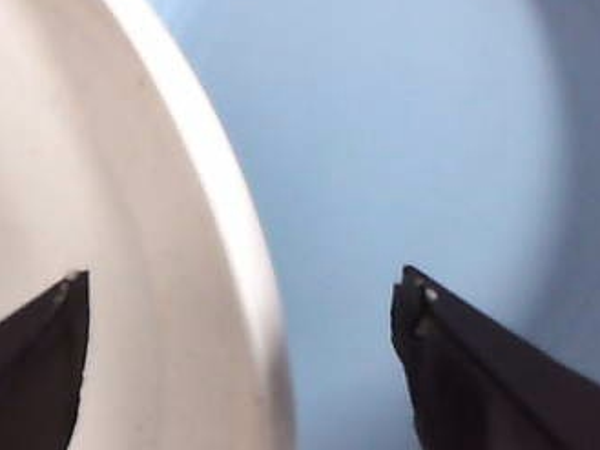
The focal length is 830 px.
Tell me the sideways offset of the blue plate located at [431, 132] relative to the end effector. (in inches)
2 in to the right.
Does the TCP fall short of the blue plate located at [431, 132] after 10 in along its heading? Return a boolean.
False
